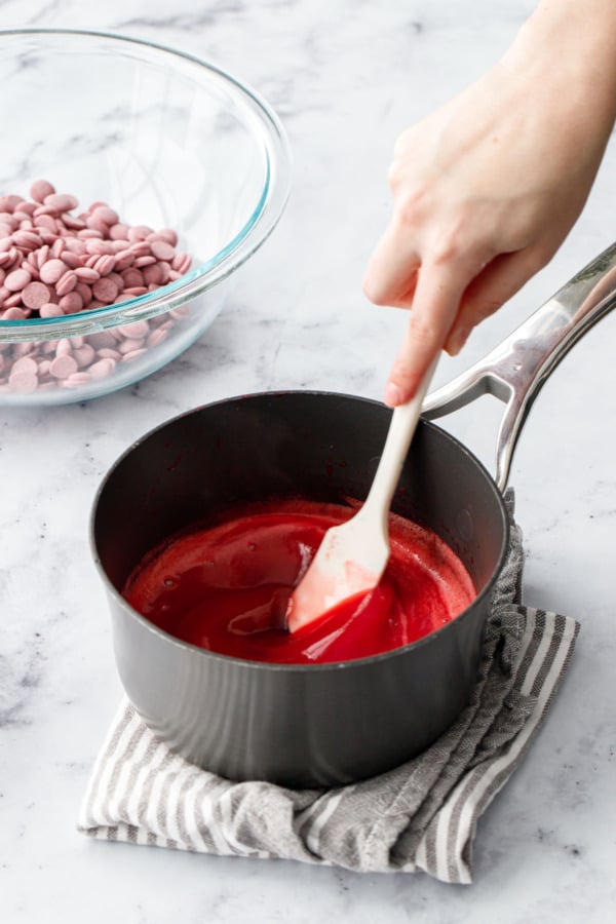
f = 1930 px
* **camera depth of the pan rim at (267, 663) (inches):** 30
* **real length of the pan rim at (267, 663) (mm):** 162
